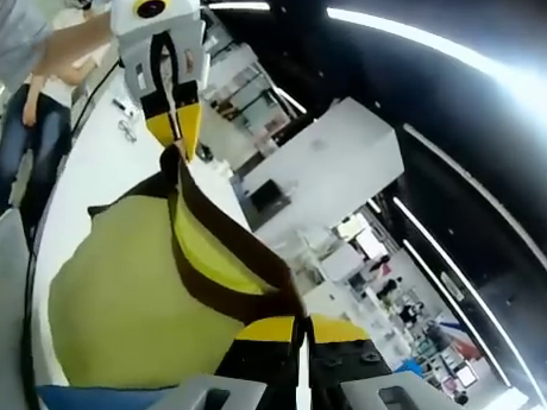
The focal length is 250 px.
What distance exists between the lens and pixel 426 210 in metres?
4.07

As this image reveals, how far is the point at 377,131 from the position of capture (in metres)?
2.98

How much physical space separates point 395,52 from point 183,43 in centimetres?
280.0

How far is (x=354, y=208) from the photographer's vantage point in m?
3.69

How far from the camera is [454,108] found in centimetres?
190.0

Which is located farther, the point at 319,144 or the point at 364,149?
the point at 319,144

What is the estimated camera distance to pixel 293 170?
3.40 meters

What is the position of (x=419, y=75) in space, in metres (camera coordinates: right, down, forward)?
(1.475, -1.375, 2.056)

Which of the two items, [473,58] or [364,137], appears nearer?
[473,58]

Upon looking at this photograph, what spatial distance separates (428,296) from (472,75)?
16.893 feet

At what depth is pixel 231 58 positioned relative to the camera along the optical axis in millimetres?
5451

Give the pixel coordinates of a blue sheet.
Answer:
(95, 409)

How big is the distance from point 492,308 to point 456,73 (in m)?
4.33

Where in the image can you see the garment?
[131,300]

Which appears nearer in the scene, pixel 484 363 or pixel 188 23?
pixel 188 23

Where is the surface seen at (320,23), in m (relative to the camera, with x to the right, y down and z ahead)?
(0.565, -2.520, 2.780)

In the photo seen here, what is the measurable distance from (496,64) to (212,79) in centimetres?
595.6

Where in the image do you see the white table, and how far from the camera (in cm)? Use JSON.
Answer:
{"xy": [95, 175], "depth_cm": 69.8}

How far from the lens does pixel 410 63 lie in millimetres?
2039

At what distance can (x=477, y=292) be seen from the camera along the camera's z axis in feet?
10.98
